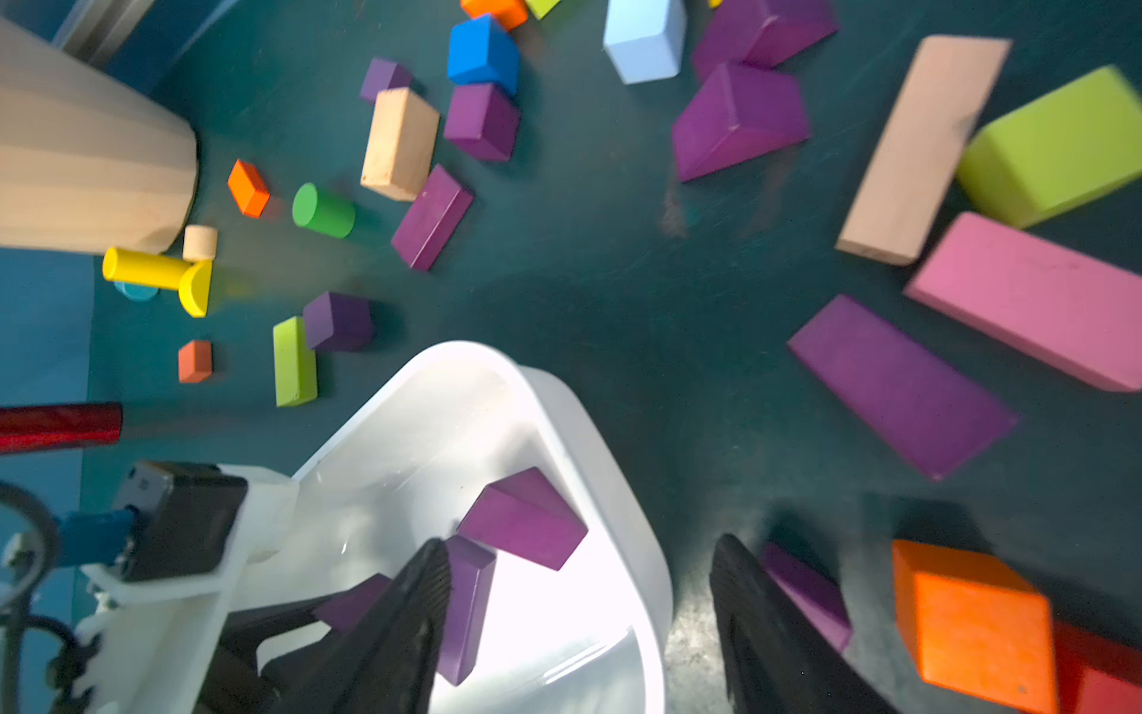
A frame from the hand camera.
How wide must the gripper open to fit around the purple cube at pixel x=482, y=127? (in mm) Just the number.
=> 41
